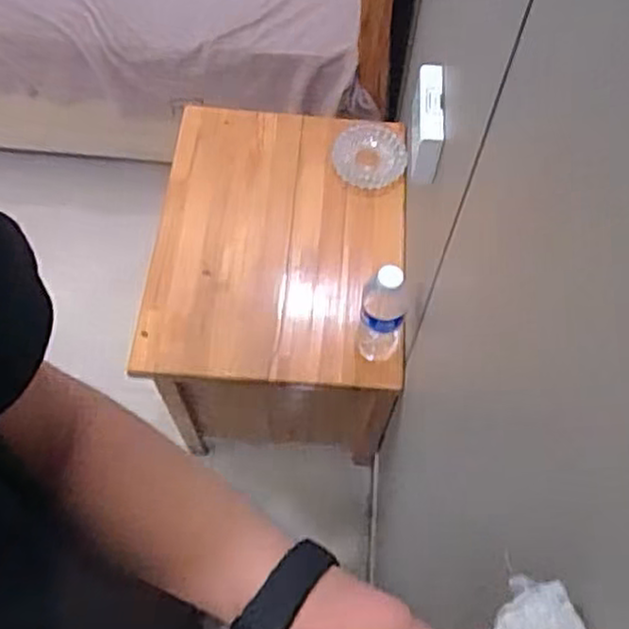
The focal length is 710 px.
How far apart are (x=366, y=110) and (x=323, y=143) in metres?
0.395

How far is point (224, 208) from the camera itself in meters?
1.276

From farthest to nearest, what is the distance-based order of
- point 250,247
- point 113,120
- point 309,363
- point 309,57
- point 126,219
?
1. point 126,219
2. point 113,120
3. point 309,57
4. point 250,247
5. point 309,363

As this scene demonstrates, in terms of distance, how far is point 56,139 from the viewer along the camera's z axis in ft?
6.503

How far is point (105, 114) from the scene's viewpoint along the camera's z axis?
1.799m

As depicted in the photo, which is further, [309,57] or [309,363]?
[309,57]

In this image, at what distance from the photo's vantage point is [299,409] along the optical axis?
46.71 inches

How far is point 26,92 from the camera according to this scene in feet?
5.817

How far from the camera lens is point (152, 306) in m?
1.186

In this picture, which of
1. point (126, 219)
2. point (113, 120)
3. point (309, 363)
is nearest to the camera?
point (309, 363)

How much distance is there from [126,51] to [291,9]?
15.87 inches

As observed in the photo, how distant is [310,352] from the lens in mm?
1142

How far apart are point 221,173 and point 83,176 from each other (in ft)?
3.091

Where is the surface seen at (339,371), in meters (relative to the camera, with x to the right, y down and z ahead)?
(0.039, 0.083, 1.123)

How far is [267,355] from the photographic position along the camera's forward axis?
44.60 inches

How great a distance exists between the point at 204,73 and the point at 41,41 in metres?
0.382

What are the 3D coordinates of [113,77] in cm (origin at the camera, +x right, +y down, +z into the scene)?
(-48.4, -57.3, 167.9)

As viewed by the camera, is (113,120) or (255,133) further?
(113,120)

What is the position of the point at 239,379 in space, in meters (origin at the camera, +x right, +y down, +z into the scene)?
(-0.115, 0.094, 1.113)

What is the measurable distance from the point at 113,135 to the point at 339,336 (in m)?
1.097

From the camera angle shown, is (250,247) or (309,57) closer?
(250,247)

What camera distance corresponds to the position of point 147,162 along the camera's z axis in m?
2.083

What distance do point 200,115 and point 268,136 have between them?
0.144m
